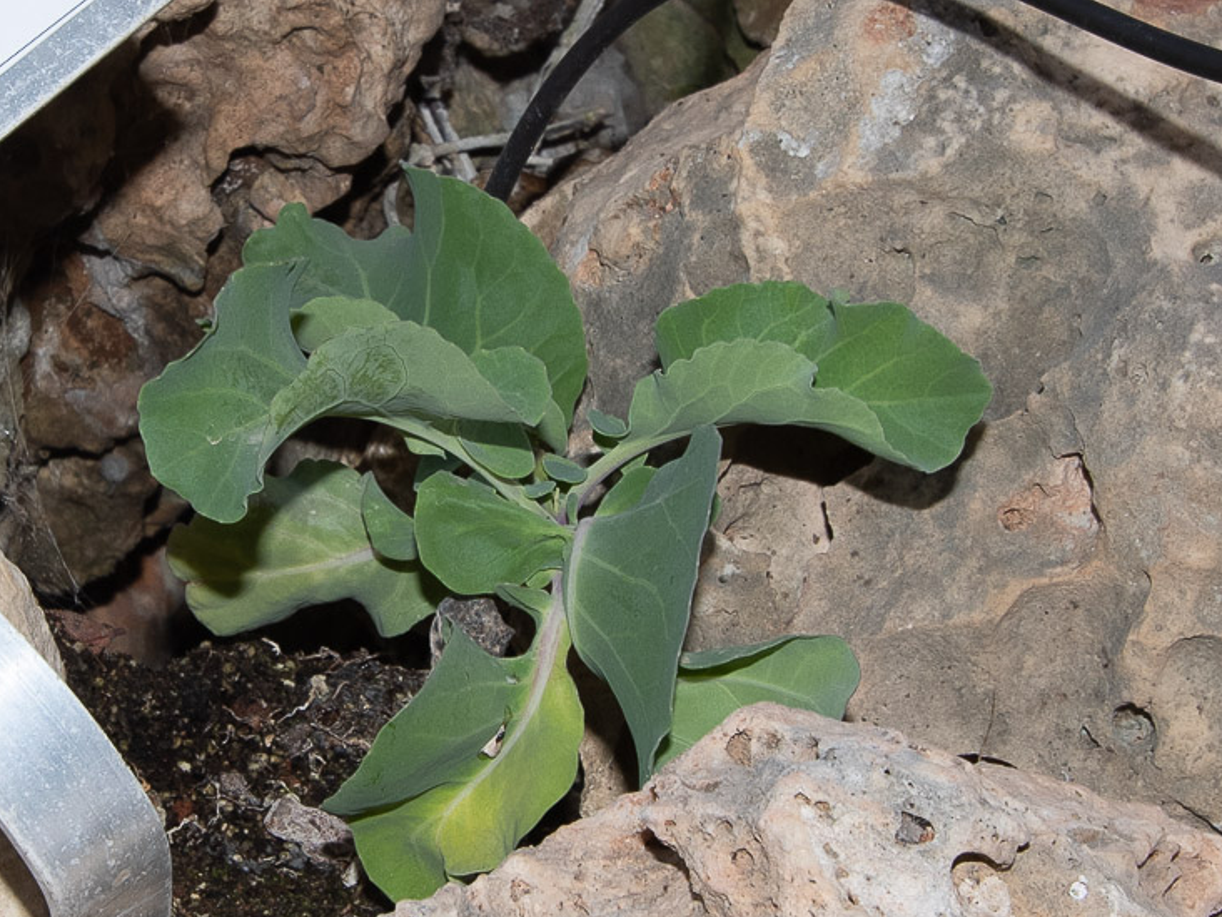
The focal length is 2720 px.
What's the minimum gripper opening that fits around the green plant @ (513,498)?
a) 8.4 centimeters
b) 15.3 centimeters
c) 4.7 centimeters
d) 2.6 centimeters
Answer: b
real length of the green leaf @ (641,587)?
a) 12.8 centimeters
b) 6.7 centimeters
Answer: b
Can you estimate how far the green leaf @ (641,587) is from the green plant @ (513,498)?
a) 3.5 centimeters
b) 8.2 centimeters
c) 5.3 centimeters
Answer: c
